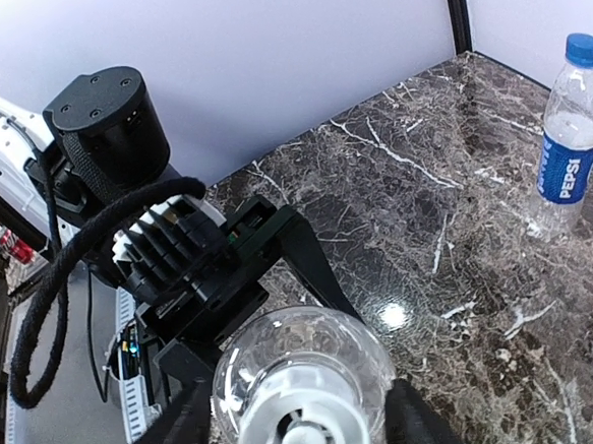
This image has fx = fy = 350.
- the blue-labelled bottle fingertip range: 29.1cm
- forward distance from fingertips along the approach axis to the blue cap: 15.5cm
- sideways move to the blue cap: 21.4cm right
